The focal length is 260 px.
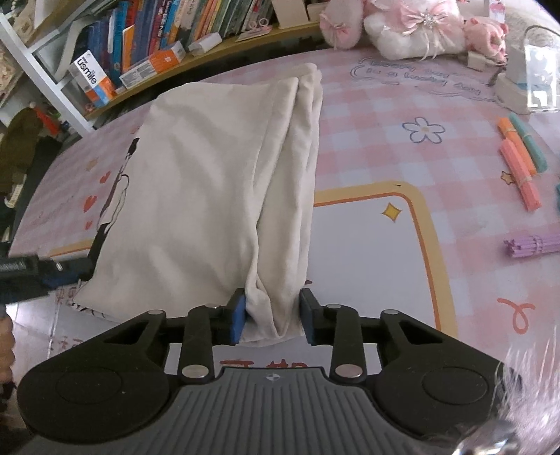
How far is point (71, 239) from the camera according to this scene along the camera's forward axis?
29.9 centimetres

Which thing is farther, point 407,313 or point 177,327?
point 407,313

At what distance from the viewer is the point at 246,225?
0.16 meters

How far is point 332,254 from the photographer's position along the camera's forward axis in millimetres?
179

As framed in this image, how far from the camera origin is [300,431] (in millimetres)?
39

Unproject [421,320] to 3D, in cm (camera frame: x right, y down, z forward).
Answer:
(9.4, 5.4, 13.8)

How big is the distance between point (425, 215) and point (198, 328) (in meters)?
0.17

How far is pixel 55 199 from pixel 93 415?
570 millimetres

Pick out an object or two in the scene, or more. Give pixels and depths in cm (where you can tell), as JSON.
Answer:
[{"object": "crowded bookshelf", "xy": [182, 38], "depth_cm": 41.4}, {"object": "bench mat", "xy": [368, 245], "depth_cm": 17.4}, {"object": "cream shirt", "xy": [196, 195]}, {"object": "pink checked desk mat", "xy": [402, 147], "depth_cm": 20.6}]

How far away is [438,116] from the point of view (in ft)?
0.69

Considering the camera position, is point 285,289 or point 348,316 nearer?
point 348,316

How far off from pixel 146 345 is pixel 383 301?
13.9 cm

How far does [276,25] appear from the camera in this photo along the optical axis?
36.9 centimetres

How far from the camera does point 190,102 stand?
275 mm

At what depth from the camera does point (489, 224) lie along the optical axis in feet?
0.49

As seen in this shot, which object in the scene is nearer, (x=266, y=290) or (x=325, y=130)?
(x=266, y=290)

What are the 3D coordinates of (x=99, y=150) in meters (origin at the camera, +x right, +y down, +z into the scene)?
(-0.344, -0.166, 0.420)

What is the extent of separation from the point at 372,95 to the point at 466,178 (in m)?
0.15
